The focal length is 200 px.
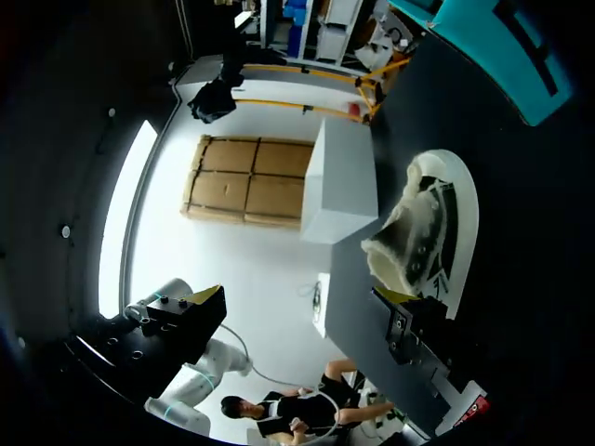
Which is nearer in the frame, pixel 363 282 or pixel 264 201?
pixel 363 282

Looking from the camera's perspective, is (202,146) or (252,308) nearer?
(252,308)

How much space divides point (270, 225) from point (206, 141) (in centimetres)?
104.0

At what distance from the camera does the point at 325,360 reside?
141.0 cm

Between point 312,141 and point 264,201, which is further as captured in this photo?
point 312,141

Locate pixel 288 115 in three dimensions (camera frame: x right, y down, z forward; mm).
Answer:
(-116, -1129, 1901)

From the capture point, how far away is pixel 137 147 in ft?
4.188

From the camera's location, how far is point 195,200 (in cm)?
149.9

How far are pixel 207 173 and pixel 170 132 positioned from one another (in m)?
0.974

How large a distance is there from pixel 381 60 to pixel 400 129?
2.171 metres

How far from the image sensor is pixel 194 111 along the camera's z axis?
4.167ft

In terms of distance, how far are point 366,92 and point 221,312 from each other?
7.947 feet

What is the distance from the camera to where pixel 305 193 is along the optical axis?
0.843 metres

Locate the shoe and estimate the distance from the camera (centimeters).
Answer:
(437, 228), 17.0 centimeters

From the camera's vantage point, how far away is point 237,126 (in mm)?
1828

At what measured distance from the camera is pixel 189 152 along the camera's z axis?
1726 mm

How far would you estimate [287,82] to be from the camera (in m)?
1.728

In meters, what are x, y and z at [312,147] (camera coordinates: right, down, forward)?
(0.120, -0.663, 1.688)
